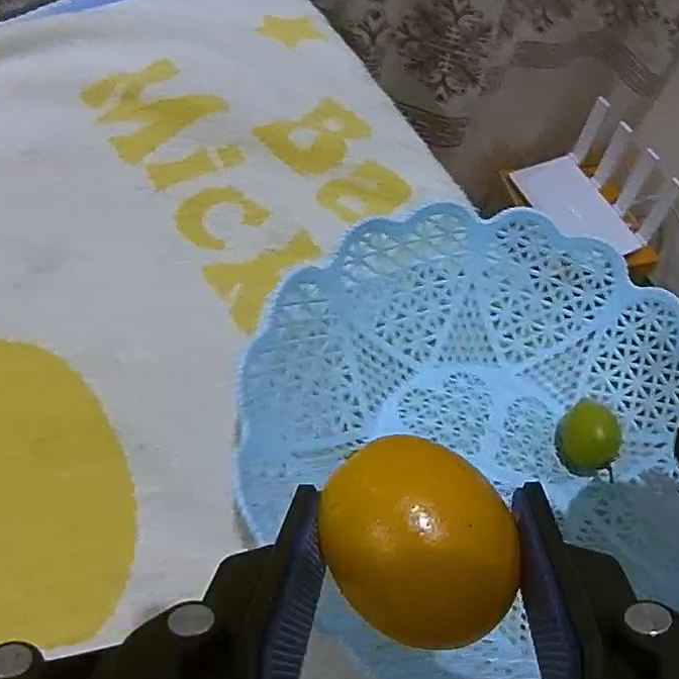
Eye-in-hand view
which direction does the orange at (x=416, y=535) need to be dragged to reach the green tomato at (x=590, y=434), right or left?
right
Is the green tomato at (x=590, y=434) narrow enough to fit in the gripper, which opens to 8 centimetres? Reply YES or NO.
YES
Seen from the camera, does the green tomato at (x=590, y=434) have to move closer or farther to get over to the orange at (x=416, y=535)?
closer
